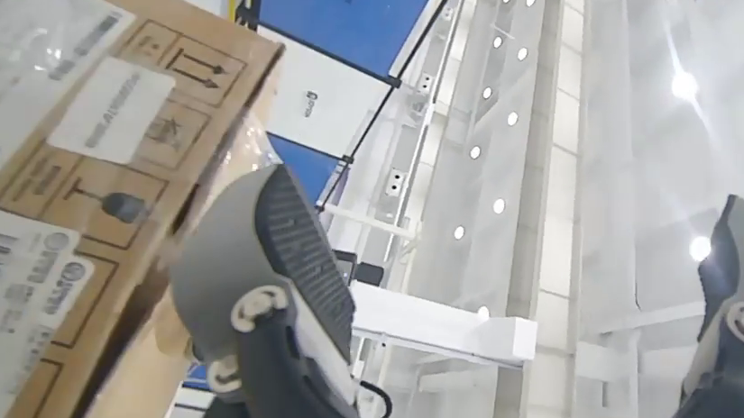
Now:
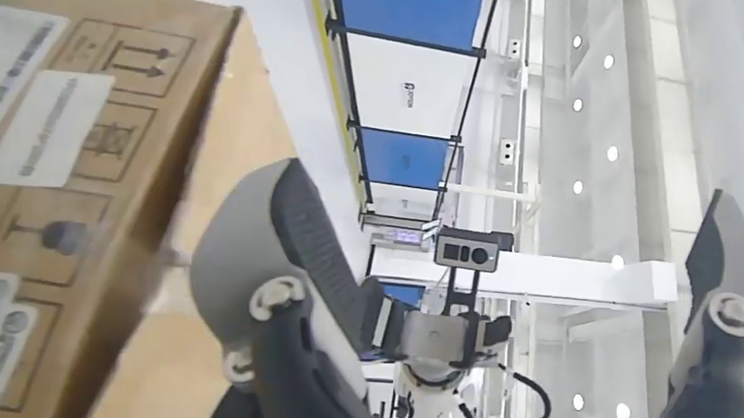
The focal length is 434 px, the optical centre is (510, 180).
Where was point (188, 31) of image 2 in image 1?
[240, 55]
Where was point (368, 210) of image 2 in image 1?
hidden
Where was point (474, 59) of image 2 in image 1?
[387, 87]
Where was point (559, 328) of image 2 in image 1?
[410, 375]
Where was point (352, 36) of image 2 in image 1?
[263, 30]
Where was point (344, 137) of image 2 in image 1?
hidden
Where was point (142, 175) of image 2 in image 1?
[195, 168]
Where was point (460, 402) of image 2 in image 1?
out of view
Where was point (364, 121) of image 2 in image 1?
hidden
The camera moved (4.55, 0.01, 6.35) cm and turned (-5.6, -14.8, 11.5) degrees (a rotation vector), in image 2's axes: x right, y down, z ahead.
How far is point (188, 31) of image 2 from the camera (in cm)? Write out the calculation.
Same point in image 1: (240, 55)
Lens distortion: too large to triangulate
Estimated depth ≈ 17.9 cm
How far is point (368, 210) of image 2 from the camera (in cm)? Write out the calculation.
Same point in image 1: hidden, so can't triangulate
Estimated depth ≈ 637.1 cm
